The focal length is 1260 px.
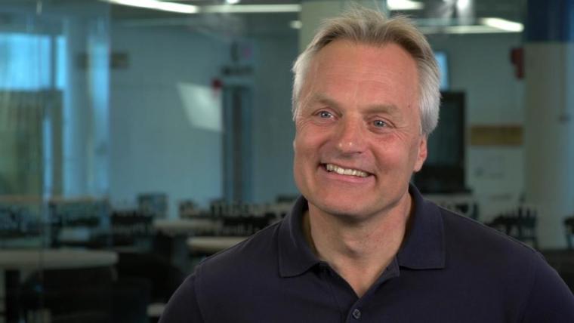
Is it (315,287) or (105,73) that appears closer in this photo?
(315,287)

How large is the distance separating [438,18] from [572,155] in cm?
100

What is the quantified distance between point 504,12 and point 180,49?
2.07 meters

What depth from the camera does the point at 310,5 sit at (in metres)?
6.12

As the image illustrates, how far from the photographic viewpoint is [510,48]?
6402 millimetres

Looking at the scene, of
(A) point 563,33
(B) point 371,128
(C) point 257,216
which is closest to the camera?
(B) point 371,128

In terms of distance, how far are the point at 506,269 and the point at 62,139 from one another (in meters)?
4.99

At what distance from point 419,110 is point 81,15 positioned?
5018 millimetres

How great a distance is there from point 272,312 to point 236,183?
213 inches

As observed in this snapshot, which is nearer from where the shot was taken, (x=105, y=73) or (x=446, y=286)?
(x=446, y=286)

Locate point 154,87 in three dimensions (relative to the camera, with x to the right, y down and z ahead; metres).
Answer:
(-0.82, -0.45, 7.75)

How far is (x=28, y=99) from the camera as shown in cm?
634

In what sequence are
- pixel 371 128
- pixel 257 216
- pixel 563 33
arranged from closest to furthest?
pixel 371 128 < pixel 563 33 < pixel 257 216

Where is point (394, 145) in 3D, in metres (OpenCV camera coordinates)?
(0.16, -0.02, 1.92)

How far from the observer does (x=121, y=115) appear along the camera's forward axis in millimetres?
7758

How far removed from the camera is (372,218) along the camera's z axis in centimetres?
194

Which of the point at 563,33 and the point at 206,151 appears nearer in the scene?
the point at 563,33

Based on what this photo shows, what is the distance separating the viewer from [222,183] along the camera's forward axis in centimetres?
740

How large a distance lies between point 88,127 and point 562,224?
2703mm

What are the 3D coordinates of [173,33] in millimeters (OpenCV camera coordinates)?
(-682, -768, 7543)

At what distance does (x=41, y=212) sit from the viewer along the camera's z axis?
6.44 m

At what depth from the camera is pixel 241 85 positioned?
7285mm

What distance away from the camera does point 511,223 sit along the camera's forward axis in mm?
6508
